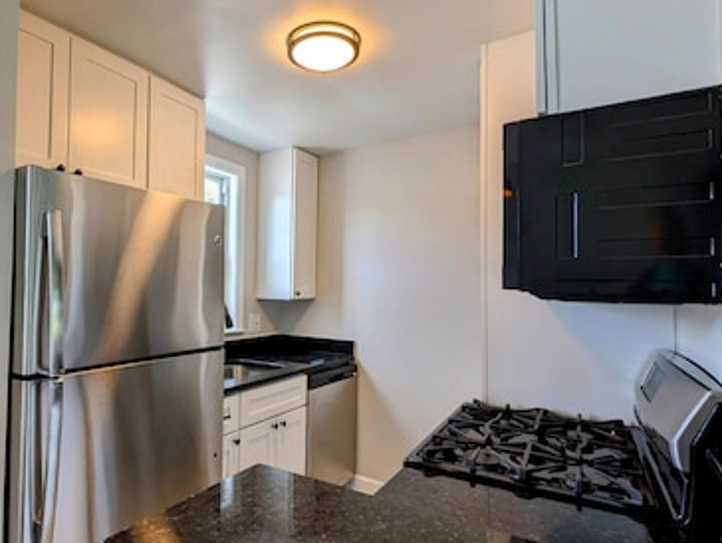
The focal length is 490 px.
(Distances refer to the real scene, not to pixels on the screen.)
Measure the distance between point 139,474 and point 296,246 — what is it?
2.02m

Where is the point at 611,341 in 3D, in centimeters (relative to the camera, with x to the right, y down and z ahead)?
(83, 24, 185)

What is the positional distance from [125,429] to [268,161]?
234 cm

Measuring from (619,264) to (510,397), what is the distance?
0.97m

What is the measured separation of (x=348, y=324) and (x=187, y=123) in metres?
1.77

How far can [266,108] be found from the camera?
105 inches

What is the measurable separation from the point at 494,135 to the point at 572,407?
1045 mm

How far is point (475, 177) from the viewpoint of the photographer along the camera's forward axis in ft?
10.2

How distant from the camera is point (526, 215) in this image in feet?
4.20

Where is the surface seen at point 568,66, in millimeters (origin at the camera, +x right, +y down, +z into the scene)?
(473, -488, 1250)

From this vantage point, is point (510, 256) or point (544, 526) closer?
point (544, 526)

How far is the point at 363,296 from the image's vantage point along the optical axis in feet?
11.3

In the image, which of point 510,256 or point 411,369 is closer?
point 510,256

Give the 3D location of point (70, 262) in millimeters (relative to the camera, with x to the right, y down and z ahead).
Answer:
(-826, -25, 1281)

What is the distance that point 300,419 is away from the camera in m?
2.78

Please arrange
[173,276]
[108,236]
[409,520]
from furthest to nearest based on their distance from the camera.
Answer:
[173,276], [108,236], [409,520]

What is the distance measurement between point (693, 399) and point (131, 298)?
4.82ft

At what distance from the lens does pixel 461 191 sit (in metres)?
3.15

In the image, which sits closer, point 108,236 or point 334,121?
point 108,236

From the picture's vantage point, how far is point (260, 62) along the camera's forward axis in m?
2.12

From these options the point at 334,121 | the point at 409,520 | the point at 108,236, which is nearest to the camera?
the point at 409,520

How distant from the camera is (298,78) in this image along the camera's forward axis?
90.5 inches

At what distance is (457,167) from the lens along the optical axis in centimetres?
317
